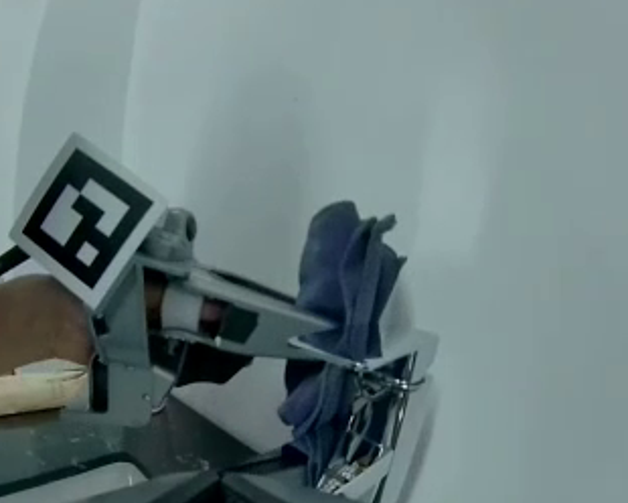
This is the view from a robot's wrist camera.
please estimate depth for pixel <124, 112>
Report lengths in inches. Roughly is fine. Around 21 inches.
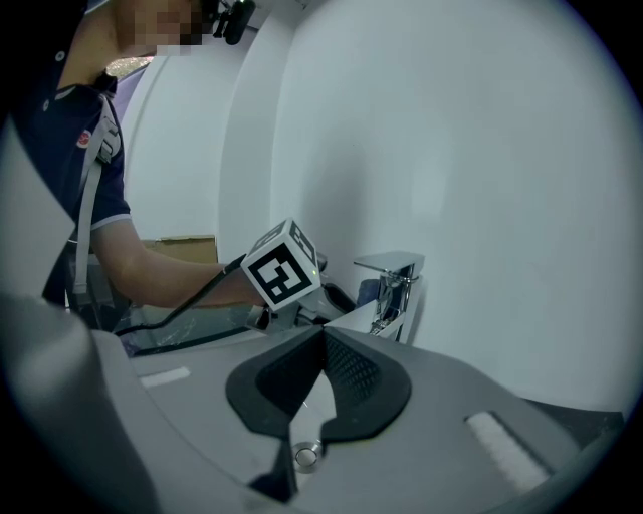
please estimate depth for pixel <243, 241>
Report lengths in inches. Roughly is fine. Around 21 inches.
